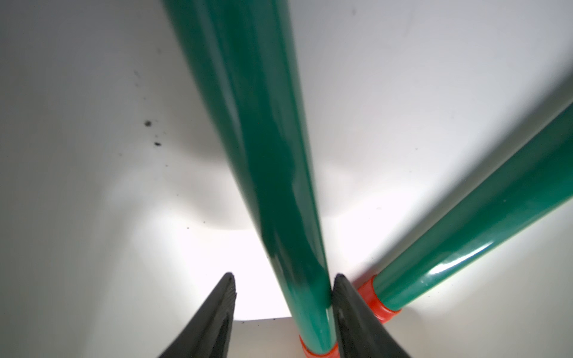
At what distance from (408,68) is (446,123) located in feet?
0.095

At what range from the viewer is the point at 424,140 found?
0.080m

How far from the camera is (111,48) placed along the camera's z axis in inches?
2.20

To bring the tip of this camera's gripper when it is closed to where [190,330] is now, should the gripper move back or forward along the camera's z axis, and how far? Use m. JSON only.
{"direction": "back", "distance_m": 0.033}

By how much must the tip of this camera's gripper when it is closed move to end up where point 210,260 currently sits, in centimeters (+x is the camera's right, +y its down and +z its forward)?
(-4.4, -0.2, 2.5)

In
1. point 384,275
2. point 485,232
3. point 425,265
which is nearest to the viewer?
point 485,232

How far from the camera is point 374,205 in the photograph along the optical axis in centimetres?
10.1

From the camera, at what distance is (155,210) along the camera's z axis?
0.302 feet

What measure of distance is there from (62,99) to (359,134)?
0.326ft

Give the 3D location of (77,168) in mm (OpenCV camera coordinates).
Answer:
(-79, -2, 76)

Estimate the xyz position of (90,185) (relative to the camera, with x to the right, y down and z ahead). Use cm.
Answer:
(-7.9, 0.5, 8.2)

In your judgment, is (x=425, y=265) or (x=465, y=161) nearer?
(x=465, y=161)

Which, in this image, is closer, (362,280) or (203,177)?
(203,177)

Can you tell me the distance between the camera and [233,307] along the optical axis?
9.4 cm

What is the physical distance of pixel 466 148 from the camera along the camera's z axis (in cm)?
8.4

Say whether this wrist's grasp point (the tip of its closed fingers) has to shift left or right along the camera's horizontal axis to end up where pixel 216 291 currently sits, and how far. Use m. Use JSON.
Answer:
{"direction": "left", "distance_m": 0.027}

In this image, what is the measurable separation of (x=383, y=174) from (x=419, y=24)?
0.051m

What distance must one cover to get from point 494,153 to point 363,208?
0.059 metres

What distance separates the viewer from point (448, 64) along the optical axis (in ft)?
0.208

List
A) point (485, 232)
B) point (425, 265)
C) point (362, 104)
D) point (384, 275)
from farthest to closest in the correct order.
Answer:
point (384, 275)
point (425, 265)
point (485, 232)
point (362, 104)

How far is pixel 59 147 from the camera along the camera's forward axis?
0.235 feet

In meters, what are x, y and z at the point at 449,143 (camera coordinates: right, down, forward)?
(0.068, -0.012, 0.081)

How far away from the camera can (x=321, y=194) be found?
9.4cm

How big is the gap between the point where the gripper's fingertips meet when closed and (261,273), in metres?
0.044

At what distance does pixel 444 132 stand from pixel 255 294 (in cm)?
15.1

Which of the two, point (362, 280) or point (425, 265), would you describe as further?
point (362, 280)

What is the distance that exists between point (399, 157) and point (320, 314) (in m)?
0.079
